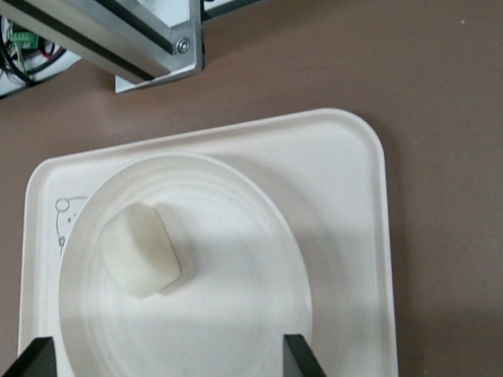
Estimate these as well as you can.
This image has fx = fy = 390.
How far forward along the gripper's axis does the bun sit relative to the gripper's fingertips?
98 mm
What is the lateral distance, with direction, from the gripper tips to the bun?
Left 26 mm
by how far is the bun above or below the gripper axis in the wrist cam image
Up 16 mm
